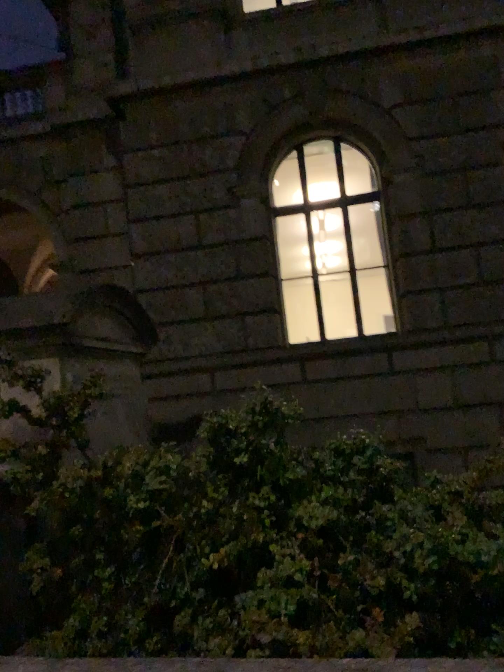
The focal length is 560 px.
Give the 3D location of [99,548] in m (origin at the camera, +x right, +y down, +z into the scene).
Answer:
(-0.57, 0.83, 2.12)

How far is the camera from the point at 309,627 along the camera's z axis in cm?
131

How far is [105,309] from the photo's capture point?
170 inches

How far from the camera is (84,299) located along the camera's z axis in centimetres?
407

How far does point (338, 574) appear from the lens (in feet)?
4.68

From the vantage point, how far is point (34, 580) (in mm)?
2443

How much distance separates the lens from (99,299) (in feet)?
14.0

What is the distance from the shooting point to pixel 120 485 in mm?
1496

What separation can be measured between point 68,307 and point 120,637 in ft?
8.05

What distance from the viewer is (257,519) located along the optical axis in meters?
1.55

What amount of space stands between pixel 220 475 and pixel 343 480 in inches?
15.7

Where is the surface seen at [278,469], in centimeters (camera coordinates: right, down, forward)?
(8, 41, 162)

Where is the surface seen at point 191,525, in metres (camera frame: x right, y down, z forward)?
(-0.16, 0.54, 1.55)

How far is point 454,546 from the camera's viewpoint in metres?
1.29
